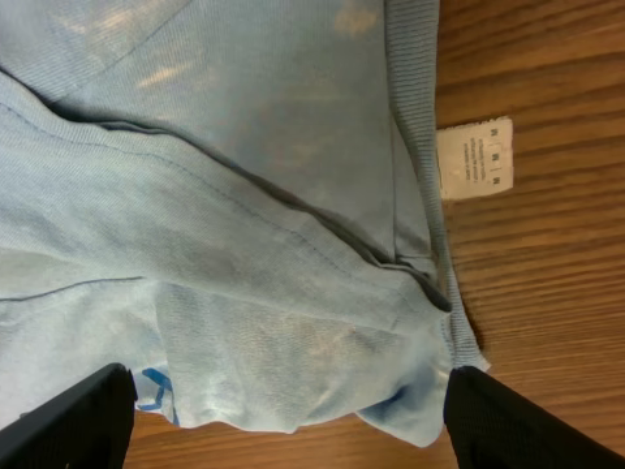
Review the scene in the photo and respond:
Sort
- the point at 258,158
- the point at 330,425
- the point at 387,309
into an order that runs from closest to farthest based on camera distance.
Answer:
the point at 258,158
the point at 387,309
the point at 330,425

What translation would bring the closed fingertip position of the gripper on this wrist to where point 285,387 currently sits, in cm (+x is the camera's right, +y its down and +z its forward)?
(-0.7, 3.4, 9.5)

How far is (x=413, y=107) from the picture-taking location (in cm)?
13.0

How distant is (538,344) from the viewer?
0.189m

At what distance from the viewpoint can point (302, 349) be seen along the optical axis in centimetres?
18.2

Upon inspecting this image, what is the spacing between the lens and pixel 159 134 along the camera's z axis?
0.139 metres

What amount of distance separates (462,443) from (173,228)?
120 mm

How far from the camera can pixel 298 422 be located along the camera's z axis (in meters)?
0.197

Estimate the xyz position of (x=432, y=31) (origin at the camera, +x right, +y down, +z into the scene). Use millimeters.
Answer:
(33, -56, 119)

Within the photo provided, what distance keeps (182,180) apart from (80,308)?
0.087 meters

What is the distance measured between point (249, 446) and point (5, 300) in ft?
0.519

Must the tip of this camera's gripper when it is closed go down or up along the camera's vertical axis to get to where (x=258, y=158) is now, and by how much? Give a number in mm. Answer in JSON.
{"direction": "up", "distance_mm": 61}

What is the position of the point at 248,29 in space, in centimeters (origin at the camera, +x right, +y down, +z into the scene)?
(-1.9, -5.9, 12.0)

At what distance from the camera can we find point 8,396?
0.217 metres

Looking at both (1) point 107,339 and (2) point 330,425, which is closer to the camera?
(1) point 107,339

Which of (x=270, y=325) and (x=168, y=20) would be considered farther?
(x=270, y=325)

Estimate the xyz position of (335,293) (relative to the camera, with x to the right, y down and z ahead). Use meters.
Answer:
(0.009, 0.023, 0.167)

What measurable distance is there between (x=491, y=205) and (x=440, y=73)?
0.051m

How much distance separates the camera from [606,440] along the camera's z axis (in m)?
0.228

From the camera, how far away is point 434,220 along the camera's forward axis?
0.155 metres

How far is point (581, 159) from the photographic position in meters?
0.139

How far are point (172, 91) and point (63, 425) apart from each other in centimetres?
10.1

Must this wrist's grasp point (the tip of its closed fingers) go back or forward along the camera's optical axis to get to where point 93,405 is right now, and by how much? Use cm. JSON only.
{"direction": "back", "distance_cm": 2.1}

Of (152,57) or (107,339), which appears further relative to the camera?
(107,339)

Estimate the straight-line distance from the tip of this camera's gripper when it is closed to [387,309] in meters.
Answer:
0.078

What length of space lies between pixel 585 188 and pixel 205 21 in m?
0.133

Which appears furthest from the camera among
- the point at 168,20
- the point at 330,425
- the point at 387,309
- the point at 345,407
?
the point at 330,425
